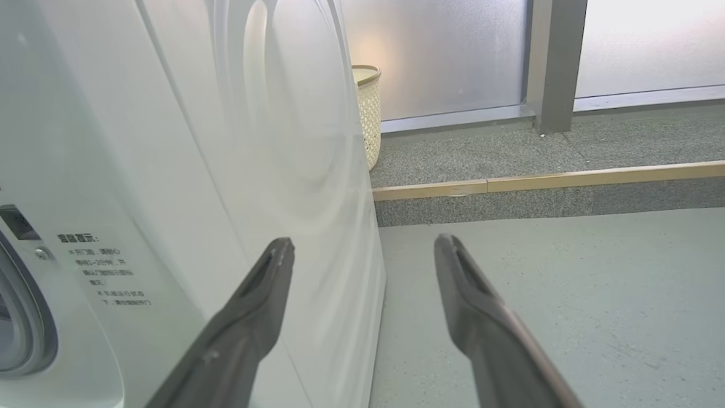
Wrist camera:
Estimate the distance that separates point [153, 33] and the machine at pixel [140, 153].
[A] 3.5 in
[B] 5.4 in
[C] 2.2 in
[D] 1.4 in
C
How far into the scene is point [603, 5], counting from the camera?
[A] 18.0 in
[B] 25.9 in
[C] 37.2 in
C
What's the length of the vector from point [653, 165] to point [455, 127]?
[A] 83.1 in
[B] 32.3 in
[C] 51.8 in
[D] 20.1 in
D
